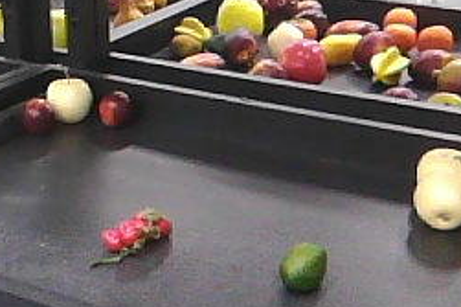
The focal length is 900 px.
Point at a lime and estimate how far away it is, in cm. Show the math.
Pixel: (303, 265)
Edges: (303, 243), (303, 295)
Size in pixels = 295 - 243 = 52 px
True size ≈ 6.0 cm
Depth = focal length · true size / size in pixels = 900 · 6.0 / 52 = 103.8 cm
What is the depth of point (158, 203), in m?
1.293
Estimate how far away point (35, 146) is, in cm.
148.9
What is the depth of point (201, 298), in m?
1.052
